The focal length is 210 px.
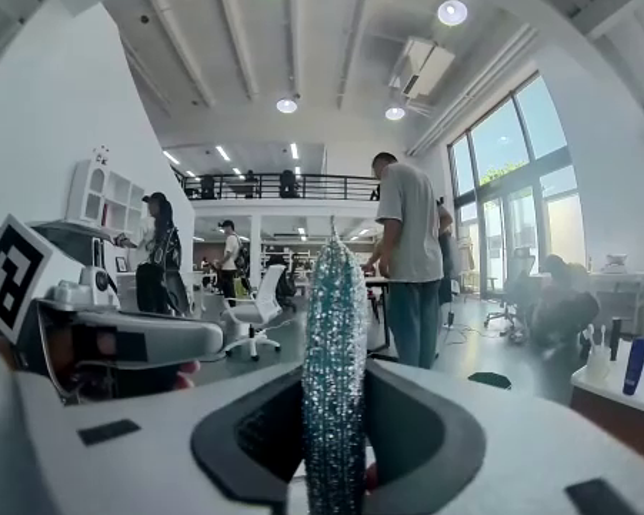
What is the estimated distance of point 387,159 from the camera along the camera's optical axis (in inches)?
63.40

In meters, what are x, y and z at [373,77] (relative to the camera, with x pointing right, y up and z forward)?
(1.284, 4.856, 4.585)

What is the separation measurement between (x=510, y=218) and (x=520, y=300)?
2.084 meters

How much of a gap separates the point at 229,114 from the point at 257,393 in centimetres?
738.1

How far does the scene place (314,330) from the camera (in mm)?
86

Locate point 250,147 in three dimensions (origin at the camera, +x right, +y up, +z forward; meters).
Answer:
(-2.281, 3.404, 6.118)

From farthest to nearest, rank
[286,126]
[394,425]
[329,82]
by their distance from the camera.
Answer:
[286,126]
[329,82]
[394,425]

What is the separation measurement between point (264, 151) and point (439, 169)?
219.30 inches

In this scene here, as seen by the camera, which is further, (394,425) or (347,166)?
(347,166)

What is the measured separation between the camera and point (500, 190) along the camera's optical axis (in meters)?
3.816

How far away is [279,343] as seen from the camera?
97.68 inches

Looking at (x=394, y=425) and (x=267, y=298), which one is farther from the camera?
(x=267, y=298)

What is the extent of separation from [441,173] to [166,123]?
871.3cm

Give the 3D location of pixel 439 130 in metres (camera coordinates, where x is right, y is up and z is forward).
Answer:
(3.513, 3.903, 5.332)

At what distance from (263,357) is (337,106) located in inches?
265.99

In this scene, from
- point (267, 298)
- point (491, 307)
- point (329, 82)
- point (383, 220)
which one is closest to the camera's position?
point (383, 220)

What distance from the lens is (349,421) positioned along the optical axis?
0.248 ft

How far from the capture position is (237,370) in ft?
5.945

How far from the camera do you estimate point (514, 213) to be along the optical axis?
11.326 ft

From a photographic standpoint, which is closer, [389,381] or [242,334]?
[389,381]

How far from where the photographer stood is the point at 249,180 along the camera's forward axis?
20.681 feet

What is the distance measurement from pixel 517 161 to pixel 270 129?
651.4 cm

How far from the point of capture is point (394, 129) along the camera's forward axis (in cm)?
625.2
